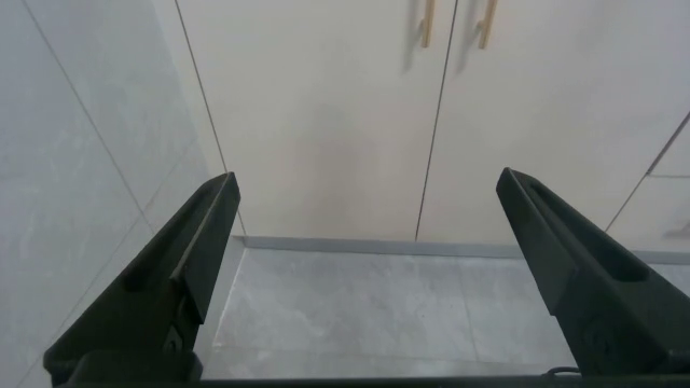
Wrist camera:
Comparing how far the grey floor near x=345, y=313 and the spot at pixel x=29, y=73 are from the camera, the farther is the grey floor near x=345, y=313.
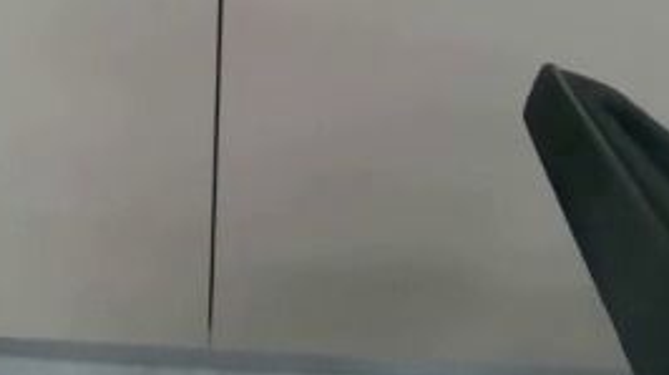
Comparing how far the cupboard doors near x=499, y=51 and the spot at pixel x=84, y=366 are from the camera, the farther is the spot at pixel x=84, y=366.
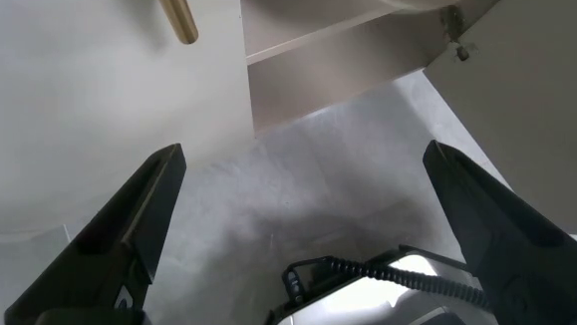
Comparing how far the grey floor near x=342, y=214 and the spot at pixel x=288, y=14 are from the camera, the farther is the grey floor near x=342, y=214.
